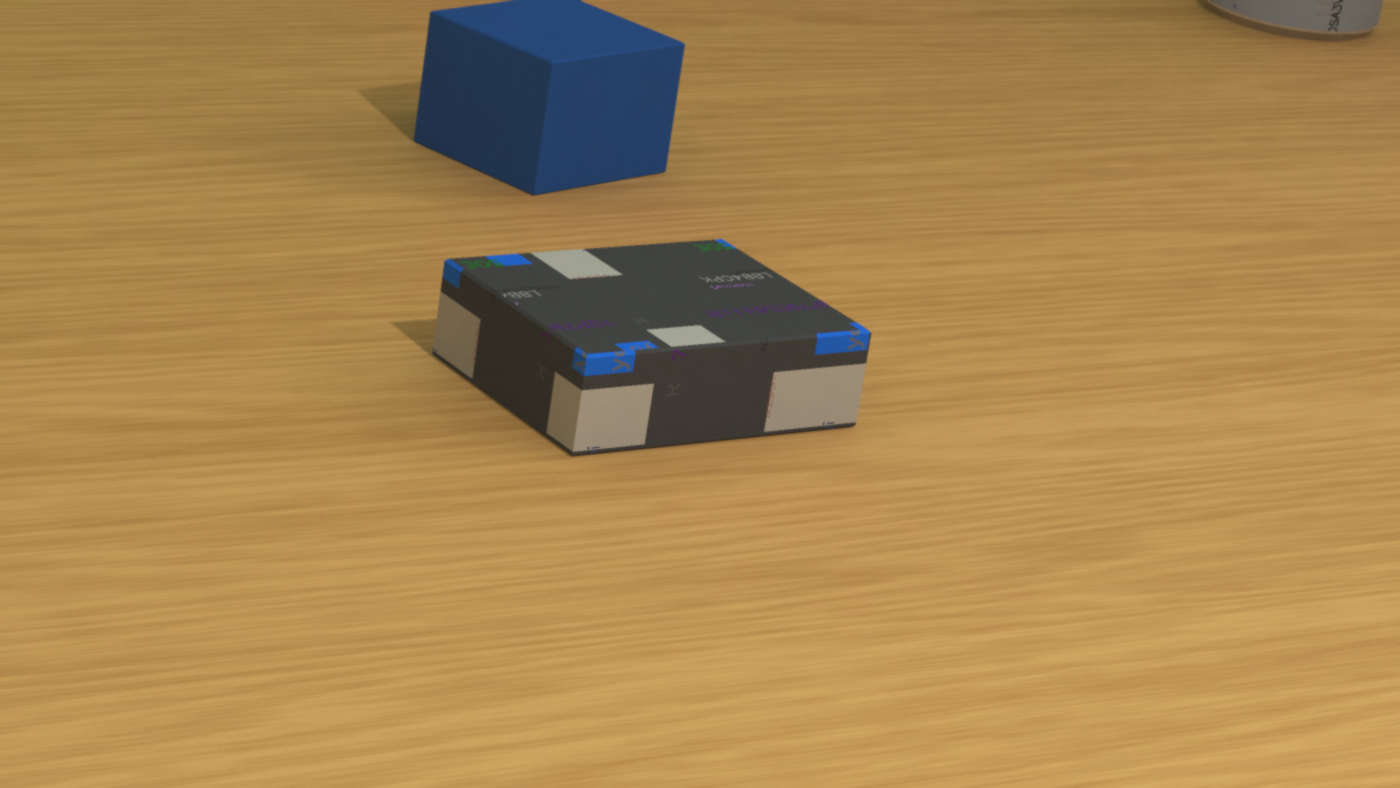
The box at column 649, row 345 is how far from the camera?
A. 185 cm
B. 336 cm
C. 101 cm
D. 612 cm
Answer: C. 101 cm
Is distance camera to the block at column 548, row 93 smaller than 200 cm?
A. No
B. Yes
Answer: B. Yes
I'm wondering how far the block at column 548, row 93 is from the box at column 649, row 345.
A. 19 cm
B. 29 cm
Answer: A. 19 cm
Quick one: depth of the spot at column 474, row 300?
A. 66 cm
B. 104 cm
Answer: B. 104 cm
The spot at column 1061, row 528 — depth?
A. 102 cm
B. 58 cm
Answer: A. 102 cm
From the camera's point of view, which is nearer: the spot at column 1377, row 590 or the spot at column 591, row 231?
A. the spot at column 1377, row 590
B. the spot at column 591, row 231
Answer: A. the spot at column 1377, row 590
Looking at this photo, what's the depth of the spot at column 599, row 765?
A. 56 cm
B. 36 cm
C. 24 cm
D. 85 cm
Answer: D. 85 cm
What's the range from the camera to the spot at column 652, row 241?
A. 380 cm
B. 117 cm
C. 211 cm
Answer: B. 117 cm
